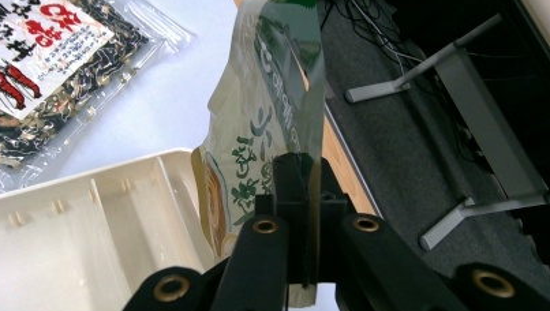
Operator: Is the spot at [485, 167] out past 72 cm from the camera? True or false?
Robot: True.
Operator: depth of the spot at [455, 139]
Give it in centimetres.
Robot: 179.6 cm.
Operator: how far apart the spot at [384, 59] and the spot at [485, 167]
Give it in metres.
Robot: 0.894 m.
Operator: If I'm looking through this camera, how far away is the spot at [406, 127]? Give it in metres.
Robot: 1.605 m.
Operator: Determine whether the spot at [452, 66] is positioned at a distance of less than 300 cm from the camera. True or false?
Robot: True.
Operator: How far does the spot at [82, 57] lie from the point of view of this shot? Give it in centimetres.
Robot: 27.1 cm.
